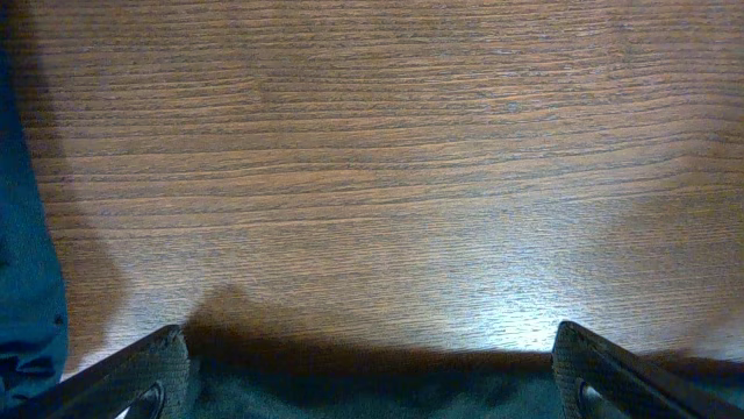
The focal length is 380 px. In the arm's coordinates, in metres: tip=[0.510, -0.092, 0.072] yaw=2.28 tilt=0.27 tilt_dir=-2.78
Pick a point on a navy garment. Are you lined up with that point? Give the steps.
Navy garment: pixel (31, 285)
Spot straight below the gripper: (355, 248)
Error right in the image ≈ -0.128 m
Error up in the image ≈ -0.008 m
Image right, in the arm's axes = (cos(yaw), sin(yaw)) = (cos(2.28), sin(2.28)) = (-0.651, 0.759)
Image up, in the arm's axes = (-sin(yaw), cos(yaw)) = (-0.759, -0.651)
Move = error right * image right + error up * image up = -0.128 * (-0.651, 0.759) + (-0.008) * (-0.759, -0.651) = (0.089, -0.092) m
Target = tip + move = (0.510, -0.092) + (0.089, -0.092) = (0.599, -0.184) m
Length of the move = sqrt(0.089^2 + (-0.092)^2) = 0.128 m
Lined up (within 0.02 m)? 0.128 >= 0.02, so no
